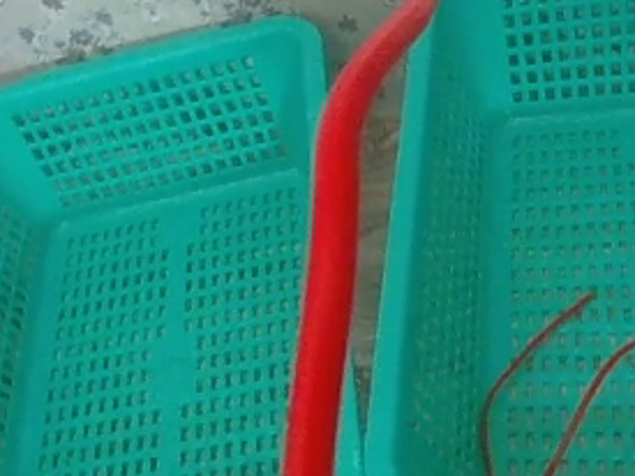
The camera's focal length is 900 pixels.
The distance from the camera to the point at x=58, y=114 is 60.5 centimetres.
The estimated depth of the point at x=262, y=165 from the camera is 62.7 centimetres.
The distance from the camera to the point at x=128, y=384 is 55.5 centimetres.
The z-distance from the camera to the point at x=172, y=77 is 58.6 centimetres.
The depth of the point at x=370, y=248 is 57.1 centimetres.
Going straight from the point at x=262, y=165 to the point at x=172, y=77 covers 8.6 centimetres.
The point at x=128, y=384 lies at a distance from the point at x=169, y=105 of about 18.2 centimetres.
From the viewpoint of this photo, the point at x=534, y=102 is 58.6 centimetres away.
